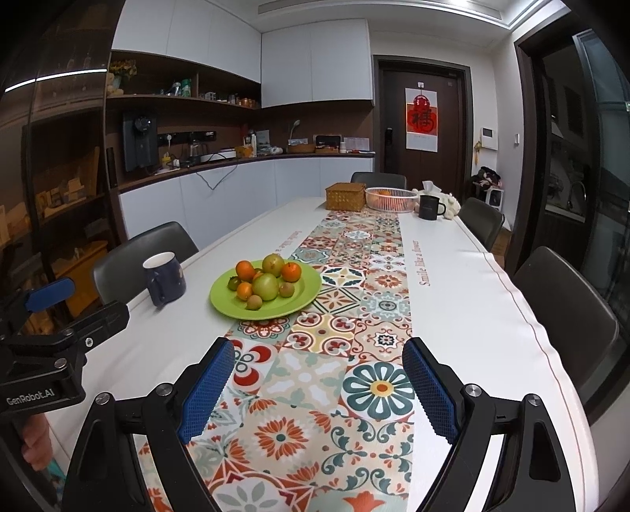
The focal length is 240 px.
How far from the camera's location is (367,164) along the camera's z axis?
6.230ft

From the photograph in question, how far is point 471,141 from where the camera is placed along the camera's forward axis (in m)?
1.75

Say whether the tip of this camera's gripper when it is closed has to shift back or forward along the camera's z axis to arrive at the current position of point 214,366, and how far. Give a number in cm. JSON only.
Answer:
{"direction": "back", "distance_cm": 3.8}

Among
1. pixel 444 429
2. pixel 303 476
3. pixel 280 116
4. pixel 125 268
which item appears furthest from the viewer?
pixel 280 116

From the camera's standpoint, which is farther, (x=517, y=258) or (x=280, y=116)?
(x=280, y=116)

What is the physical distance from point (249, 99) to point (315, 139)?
0.79 metres

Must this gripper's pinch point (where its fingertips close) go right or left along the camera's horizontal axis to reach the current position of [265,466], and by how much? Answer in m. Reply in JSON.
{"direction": "left", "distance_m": 0.055}

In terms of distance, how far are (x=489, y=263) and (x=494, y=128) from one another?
82.34 inches

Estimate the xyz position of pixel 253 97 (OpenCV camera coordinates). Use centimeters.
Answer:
(-67.0, -178.2, 196.7)

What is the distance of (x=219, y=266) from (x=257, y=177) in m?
1.46

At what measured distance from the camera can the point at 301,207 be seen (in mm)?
1135

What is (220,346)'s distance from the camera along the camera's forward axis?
0.10m

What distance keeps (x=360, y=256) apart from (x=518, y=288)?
1.428 feet

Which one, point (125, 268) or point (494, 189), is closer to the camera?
point (125, 268)

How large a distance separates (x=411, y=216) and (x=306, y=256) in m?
0.59

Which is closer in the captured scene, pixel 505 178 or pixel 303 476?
pixel 303 476

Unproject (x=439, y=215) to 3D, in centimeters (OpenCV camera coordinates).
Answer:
(52.1, -24.2, 94.0)

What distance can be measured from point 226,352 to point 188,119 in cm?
204.4

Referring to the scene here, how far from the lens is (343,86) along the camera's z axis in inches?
63.12

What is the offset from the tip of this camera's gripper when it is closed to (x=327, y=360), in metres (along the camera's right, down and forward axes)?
(0.012, 0.086, 0.192)

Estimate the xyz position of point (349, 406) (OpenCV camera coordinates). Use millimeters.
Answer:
(36, 158, 252)

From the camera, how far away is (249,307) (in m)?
0.41

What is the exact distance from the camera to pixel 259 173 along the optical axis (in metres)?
1.83

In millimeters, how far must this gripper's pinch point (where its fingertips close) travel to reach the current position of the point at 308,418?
171

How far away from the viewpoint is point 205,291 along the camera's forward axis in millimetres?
483

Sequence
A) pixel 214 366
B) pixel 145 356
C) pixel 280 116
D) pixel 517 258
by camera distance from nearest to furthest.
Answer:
pixel 214 366, pixel 145 356, pixel 517 258, pixel 280 116

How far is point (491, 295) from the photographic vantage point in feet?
1.43
